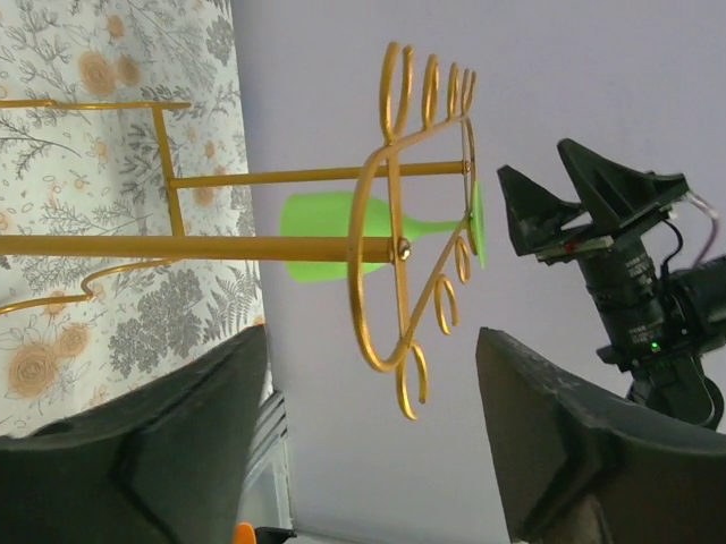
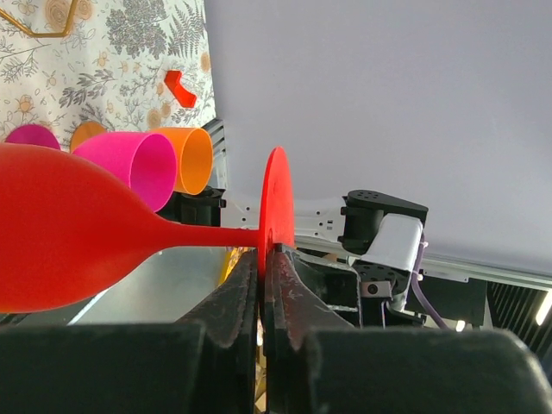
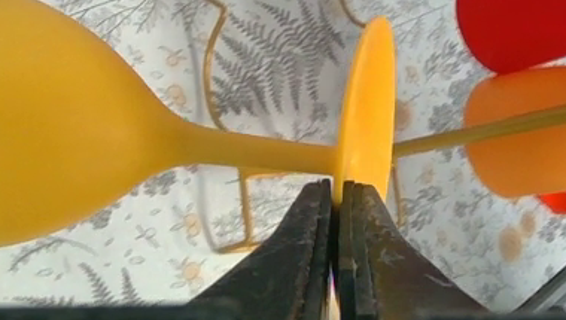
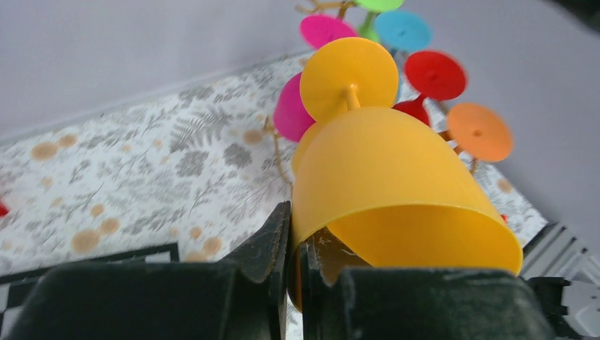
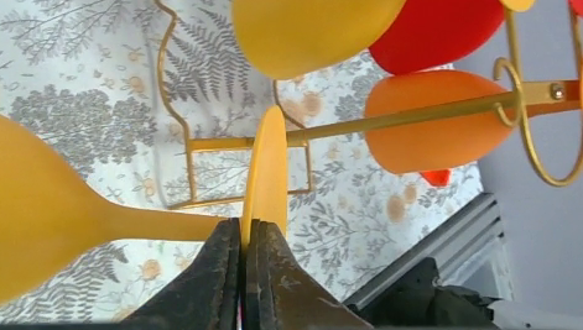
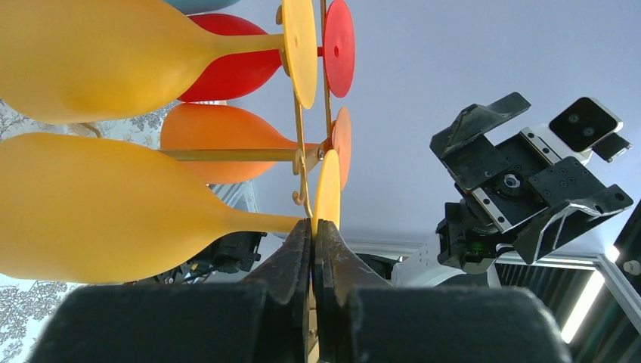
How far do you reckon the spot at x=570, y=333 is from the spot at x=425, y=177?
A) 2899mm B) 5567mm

A

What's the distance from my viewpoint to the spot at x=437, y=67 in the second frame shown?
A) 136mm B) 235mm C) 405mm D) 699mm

D

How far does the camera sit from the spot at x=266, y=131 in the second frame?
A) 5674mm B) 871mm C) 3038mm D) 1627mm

B

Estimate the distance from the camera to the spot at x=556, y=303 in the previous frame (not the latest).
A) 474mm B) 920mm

B

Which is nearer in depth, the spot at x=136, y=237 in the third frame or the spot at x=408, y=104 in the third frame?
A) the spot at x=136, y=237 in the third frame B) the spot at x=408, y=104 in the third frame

A

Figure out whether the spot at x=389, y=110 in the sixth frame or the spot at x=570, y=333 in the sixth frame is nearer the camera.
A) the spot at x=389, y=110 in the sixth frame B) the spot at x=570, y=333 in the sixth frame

A

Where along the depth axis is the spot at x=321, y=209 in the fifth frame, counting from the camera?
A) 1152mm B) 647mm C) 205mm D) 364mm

B

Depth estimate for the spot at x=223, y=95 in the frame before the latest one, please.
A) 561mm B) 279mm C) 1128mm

A

